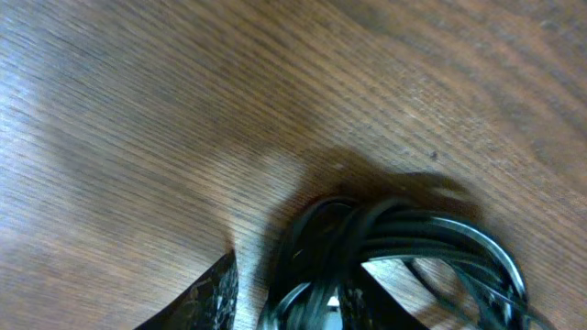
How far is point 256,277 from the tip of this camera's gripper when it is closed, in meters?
0.014

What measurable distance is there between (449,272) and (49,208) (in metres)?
0.132

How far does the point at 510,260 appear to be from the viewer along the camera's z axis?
0.330ft

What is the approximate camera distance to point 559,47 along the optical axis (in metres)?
0.081

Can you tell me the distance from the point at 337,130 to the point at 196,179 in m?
0.042

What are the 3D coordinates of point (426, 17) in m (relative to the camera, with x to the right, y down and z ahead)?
(0.033, -0.037, 0.074)

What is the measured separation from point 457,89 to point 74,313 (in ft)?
0.461

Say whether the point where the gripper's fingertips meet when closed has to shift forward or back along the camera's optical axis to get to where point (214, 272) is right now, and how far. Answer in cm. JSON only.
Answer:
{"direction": "back", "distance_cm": 1.8}

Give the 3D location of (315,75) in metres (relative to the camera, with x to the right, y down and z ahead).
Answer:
(0.006, -0.023, 0.077)

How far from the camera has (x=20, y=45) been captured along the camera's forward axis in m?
0.067

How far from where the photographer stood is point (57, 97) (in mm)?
73

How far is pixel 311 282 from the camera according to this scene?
0.092 meters

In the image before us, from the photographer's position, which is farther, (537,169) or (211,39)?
(537,169)

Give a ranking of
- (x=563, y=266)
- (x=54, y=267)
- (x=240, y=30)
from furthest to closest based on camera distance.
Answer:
1. (x=563, y=266)
2. (x=54, y=267)
3. (x=240, y=30)

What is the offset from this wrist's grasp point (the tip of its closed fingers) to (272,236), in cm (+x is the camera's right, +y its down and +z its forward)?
(-0.6, -1.1, 0.0)

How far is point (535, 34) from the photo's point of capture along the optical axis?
3.10 inches

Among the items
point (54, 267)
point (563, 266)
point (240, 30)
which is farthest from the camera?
point (563, 266)

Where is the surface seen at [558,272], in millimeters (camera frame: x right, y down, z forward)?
(104, 42, 116)

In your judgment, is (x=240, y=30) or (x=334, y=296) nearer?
(x=240, y=30)

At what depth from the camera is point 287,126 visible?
82 millimetres

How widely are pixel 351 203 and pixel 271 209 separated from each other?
2.5 cm

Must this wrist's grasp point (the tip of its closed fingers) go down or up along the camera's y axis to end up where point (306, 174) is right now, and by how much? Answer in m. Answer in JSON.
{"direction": "up", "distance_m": 0.031}

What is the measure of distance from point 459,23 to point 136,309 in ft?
0.433

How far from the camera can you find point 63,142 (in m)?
0.077

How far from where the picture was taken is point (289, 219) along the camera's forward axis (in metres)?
0.093

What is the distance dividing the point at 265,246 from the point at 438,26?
0.262ft

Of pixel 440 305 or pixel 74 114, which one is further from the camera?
pixel 440 305
